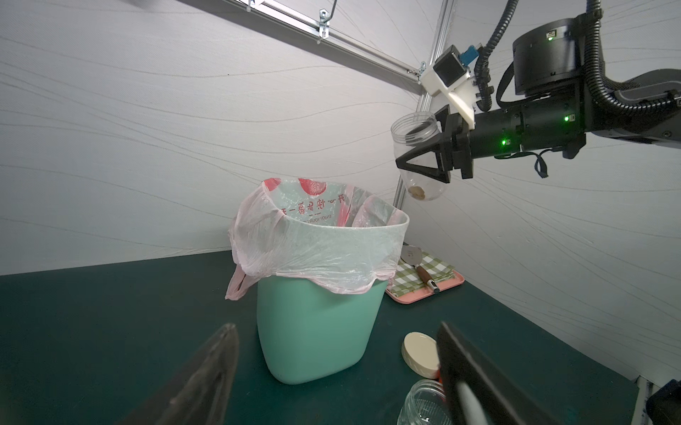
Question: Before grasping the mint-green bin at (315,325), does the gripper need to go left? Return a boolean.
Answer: True

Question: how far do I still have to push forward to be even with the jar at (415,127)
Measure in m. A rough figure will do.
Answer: Approximately 0.27m

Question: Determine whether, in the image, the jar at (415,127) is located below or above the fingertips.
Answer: Above

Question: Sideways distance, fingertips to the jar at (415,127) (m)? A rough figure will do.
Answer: Right: 0.11m

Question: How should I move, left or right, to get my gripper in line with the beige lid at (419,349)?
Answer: Right

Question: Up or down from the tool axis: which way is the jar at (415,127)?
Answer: Up

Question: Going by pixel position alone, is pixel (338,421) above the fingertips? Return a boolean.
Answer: False

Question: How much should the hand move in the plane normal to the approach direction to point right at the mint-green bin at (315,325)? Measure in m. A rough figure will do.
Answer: Left: 0.03m; down: 0.19m

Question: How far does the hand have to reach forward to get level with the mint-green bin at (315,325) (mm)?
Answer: Approximately 158mm

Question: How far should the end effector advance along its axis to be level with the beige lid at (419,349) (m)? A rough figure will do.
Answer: Approximately 0.22m

